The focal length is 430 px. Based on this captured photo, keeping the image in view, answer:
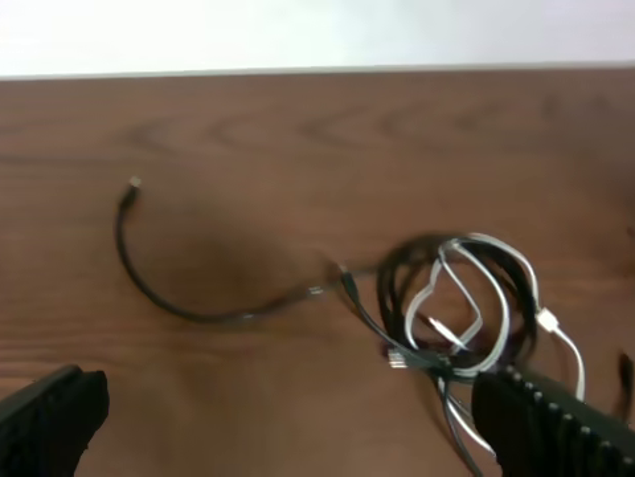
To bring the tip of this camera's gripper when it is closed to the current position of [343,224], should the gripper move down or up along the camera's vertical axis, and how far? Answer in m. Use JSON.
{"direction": "up", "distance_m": 0.048}

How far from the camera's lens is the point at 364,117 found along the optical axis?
530 mm

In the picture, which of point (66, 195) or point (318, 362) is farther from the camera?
point (66, 195)

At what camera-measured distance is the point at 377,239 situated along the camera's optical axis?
17.24 inches

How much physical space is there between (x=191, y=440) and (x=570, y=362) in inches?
13.36

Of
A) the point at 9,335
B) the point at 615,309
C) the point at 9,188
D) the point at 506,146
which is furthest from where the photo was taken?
the point at 506,146

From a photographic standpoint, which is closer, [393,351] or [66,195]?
[393,351]

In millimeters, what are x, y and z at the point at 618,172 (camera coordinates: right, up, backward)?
(374, 82, -553)

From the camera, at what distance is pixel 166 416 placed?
1.049 feet

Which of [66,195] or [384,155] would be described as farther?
[384,155]

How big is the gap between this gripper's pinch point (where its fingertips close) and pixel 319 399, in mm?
270

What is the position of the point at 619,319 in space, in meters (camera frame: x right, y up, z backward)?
(0.297, -0.080, -0.437)

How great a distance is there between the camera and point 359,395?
354mm

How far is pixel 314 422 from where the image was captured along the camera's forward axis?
33.7 centimetres

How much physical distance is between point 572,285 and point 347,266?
0.767 ft

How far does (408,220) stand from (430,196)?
0.151 feet

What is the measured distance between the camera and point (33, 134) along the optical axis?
0.43 meters

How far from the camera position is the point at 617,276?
0.47 meters

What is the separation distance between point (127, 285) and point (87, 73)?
281mm

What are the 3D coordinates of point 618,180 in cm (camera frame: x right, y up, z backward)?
(36.9, 7.1, -54.5)

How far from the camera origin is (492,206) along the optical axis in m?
0.49

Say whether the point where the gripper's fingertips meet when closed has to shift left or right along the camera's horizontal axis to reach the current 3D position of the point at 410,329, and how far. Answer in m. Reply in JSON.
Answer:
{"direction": "right", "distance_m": 0.088}

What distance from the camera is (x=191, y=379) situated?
0.34 metres

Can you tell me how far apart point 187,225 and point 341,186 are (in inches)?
6.63

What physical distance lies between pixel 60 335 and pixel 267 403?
0.18 meters

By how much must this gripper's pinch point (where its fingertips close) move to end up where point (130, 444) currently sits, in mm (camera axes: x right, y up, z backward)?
(-131, -117, -211)

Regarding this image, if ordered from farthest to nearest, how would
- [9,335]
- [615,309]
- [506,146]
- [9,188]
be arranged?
[506,146], [615,309], [9,188], [9,335]
